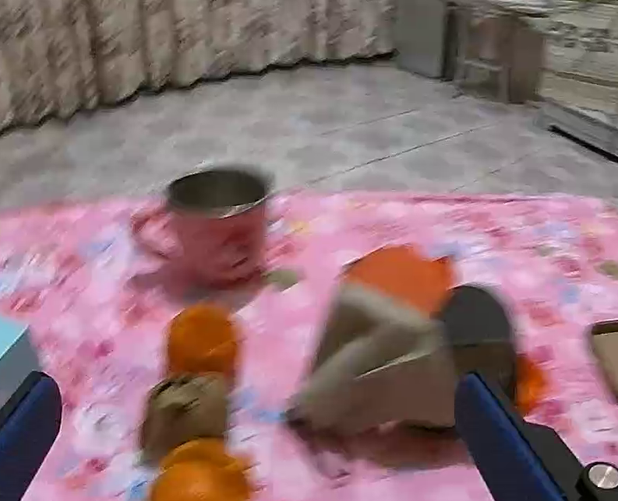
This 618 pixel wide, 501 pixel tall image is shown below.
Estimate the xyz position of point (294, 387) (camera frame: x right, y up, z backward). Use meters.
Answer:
(-0.008, -0.083, -0.285)

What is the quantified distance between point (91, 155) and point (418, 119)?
1401 millimetres

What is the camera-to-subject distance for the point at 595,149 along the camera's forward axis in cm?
196.9

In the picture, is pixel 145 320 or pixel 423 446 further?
pixel 145 320

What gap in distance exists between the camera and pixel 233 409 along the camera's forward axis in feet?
0.882

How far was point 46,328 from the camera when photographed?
0.310 m

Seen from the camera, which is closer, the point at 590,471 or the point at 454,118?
the point at 590,471

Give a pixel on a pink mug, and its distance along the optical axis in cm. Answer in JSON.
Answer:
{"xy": [217, 229], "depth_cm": 32.0}

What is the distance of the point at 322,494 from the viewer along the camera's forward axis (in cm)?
22.6

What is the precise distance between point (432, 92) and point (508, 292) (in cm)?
232.0

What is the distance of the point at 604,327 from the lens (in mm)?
322

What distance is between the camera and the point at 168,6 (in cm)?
206.1

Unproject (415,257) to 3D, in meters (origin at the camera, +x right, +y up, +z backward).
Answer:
(0.074, -0.005, -0.330)

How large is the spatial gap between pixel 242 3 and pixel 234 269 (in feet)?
7.788

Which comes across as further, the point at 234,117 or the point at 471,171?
the point at 234,117

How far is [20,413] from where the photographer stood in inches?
3.17

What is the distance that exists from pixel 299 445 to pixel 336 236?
0.206m

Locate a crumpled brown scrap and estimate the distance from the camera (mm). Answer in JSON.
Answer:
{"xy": [187, 422], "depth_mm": 223}

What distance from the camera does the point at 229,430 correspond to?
0.256 m
